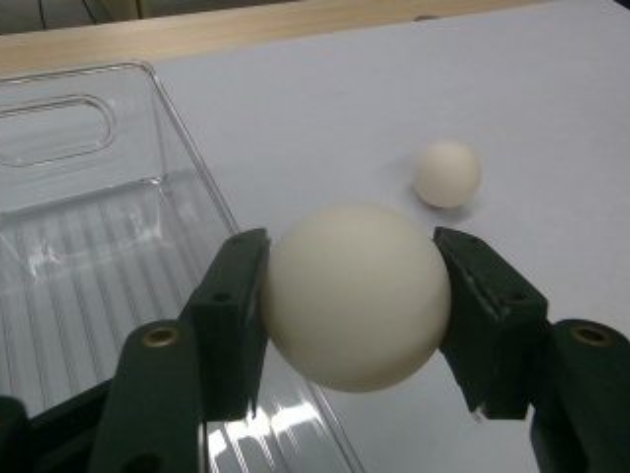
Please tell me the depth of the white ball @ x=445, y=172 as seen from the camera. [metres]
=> Looks like 0.242 m.
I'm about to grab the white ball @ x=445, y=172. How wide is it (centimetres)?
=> Maybe 3.7 cm.
